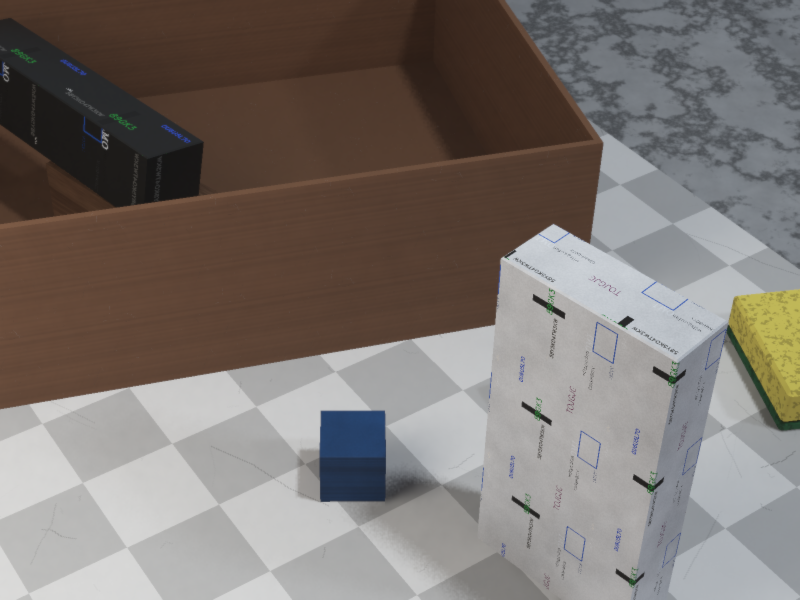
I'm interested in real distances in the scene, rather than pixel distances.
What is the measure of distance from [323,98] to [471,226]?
0.28 m

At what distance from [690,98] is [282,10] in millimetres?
1560

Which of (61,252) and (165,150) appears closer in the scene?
(61,252)

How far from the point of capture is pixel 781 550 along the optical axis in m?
0.71

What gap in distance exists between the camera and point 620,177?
95.7 centimetres

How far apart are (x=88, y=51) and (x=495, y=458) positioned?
478 millimetres

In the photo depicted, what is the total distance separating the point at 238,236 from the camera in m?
0.74

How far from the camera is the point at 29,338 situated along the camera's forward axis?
75.0 cm

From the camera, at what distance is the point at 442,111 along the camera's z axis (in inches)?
39.78

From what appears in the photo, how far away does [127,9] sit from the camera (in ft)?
3.18

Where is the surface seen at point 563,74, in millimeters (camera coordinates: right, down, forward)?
(288, -397, 2495)

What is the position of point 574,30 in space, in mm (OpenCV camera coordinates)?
(322, -498, 2616)

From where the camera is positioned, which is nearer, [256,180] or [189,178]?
[189,178]

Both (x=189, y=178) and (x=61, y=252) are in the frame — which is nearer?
(x=61, y=252)

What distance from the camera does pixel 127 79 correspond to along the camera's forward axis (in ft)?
3.29

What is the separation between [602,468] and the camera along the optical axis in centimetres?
61.3

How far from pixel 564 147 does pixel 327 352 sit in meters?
0.18

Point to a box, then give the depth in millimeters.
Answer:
(593, 420), 602 millimeters
